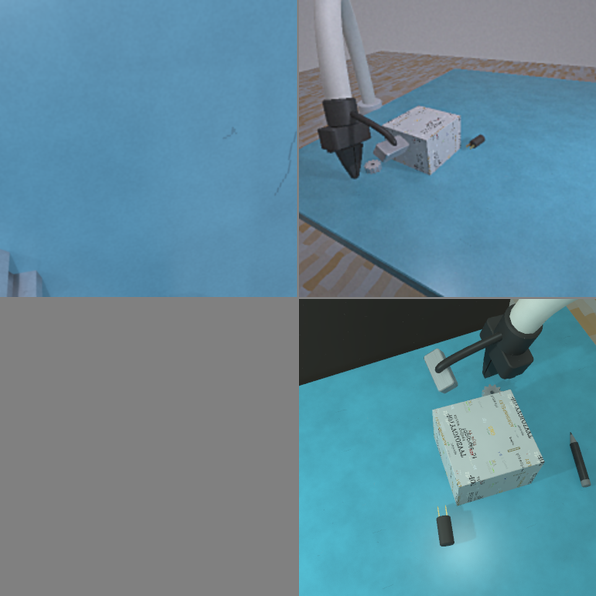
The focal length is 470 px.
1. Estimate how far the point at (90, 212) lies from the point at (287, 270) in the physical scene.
6.0 cm
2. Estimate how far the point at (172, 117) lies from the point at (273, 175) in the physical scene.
3.1 cm
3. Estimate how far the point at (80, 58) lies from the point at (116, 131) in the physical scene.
1.7 cm
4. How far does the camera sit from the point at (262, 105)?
10.4 cm
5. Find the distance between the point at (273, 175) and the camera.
11.4 cm
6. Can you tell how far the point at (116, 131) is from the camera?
9.9 cm
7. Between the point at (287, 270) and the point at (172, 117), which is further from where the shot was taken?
the point at (287, 270)
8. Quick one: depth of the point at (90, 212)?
10.8 cm
